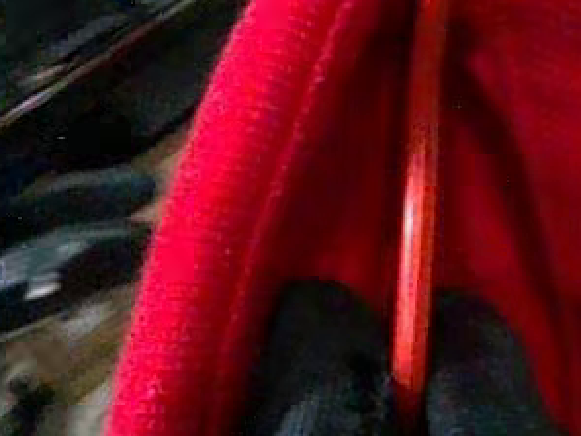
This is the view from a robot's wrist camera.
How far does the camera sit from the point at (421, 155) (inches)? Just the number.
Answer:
3.3
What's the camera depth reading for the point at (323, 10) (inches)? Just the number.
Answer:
3.1
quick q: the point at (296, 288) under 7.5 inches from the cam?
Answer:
Yes.
